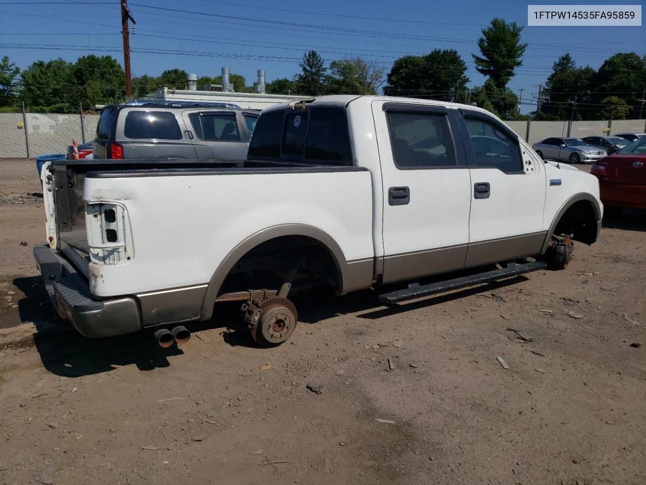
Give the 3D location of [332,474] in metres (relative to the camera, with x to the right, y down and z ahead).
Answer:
(0.05, 1.23, 2.86)

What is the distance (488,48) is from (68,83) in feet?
161

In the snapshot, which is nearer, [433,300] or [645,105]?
[433,300]

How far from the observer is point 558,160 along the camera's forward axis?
29188 mm

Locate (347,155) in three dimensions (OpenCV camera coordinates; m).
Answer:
(0.21, -0.73, 4.56)

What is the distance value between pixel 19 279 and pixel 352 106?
4288mm

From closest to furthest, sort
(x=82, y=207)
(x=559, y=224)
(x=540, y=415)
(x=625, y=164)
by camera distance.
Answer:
(x=540, y=415) → (x=82, y=207) → (x=559, y=224) → (x=625, y=164)

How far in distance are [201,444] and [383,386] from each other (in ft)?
4.35

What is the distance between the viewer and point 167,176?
11.4 ft

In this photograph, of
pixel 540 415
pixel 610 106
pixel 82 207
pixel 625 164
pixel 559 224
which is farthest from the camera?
pixel 610 106

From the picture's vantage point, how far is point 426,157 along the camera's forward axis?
4.90 m

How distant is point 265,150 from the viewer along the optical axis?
5.72 metres

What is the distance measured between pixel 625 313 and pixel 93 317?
15.8 ft

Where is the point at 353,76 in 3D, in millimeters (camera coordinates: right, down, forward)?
(3484, -19293, 62594)

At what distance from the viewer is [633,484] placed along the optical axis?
9.11ft

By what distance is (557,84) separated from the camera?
7312 cm

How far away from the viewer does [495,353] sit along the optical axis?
4.34 m

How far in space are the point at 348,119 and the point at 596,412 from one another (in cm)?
284

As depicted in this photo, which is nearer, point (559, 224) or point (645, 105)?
point (559, 224)

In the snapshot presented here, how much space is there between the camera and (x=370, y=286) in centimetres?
474

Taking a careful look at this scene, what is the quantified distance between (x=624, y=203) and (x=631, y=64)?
234ft

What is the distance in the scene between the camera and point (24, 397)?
358 centimetres

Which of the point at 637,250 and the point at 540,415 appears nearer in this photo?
the point at 540,415
